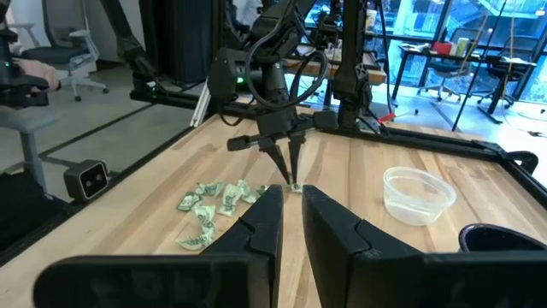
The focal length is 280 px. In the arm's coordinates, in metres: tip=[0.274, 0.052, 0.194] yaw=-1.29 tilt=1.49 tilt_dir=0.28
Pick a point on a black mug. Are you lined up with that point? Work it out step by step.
Black mug: at (483, 236)
Going straight down, the gripper lands: below the image
Error right in the image ≈ 0.220 m
Error up in the image ≈ 0.137 m
Image right, in the arm's axes = (cos(yaw), sin(yaw)) = (cos(-1.29), sin(-1.29)) = (0.277, -0.961)
Image up, in the arm's axes = (-sin(yaw), cos(yaw)) = (0.961, 0.277)
Move = error right * image right + error up * image up = 0.220 * (0.277, -0.961) + 0.137 * (0.961, 0.277) = (0.193, -0.173) m
Target = tip + move = (0.274, 0.052) + (0.193, -0.173) = (0.467, -0.121) m
Length of the move = sqrt(0.193^2 + (-0.173)^2) = 0.259 m
Lined up (within 0.02 m)? 0.259 >= 0.02, so no
